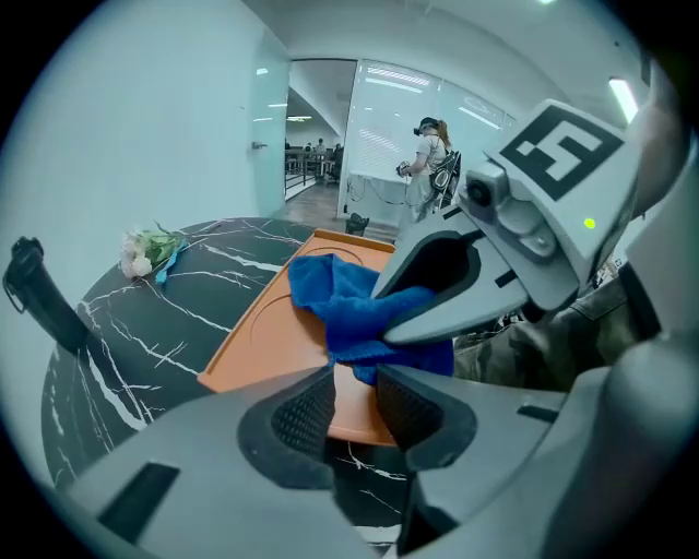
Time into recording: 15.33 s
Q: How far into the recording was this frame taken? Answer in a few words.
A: 15.33 s
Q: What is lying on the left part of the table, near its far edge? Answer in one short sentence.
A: It is a small bunch of pale flowers with green leaves.
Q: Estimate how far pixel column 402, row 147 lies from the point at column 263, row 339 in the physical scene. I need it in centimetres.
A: 275
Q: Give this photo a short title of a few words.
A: Robot grippers at a marbled table
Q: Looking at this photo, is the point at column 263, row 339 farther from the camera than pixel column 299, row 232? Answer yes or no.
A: no
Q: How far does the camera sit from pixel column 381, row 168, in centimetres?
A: 209
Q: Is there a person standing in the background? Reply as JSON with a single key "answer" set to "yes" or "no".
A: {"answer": "yes"}
